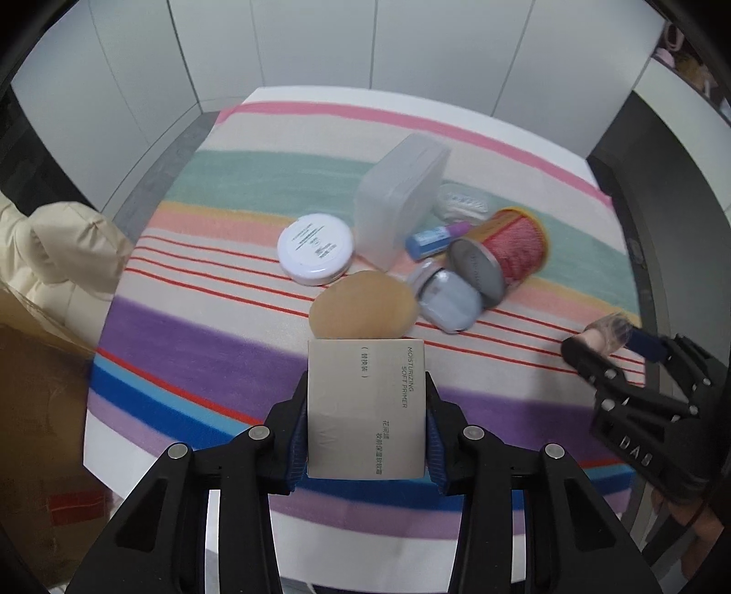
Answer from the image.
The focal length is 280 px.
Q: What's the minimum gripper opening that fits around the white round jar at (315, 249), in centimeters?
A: 5.6 centimeters
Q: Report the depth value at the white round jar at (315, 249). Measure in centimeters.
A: 19.4 centimeters
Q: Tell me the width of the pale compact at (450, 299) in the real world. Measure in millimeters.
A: 39 millimeters
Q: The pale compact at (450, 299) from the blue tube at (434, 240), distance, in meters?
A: 0.047 meters
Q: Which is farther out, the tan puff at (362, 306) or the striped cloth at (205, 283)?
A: The striped cloth
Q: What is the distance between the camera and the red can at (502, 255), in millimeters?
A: 157 millimeters
